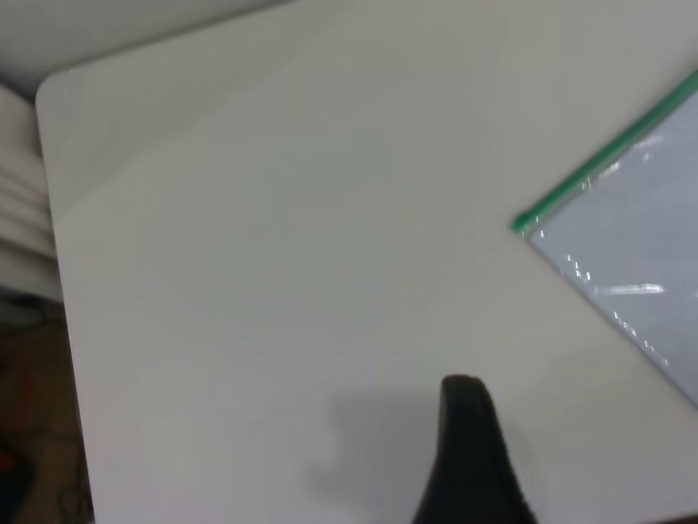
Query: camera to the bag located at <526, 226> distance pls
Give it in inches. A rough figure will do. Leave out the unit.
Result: 23
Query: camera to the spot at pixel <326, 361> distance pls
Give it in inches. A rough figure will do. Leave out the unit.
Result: 24
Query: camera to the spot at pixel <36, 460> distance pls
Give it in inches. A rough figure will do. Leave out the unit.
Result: 59
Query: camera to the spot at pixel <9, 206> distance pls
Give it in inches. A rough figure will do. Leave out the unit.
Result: 27
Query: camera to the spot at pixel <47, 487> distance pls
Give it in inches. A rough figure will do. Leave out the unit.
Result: 58
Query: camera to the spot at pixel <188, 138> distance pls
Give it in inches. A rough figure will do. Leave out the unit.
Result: 26
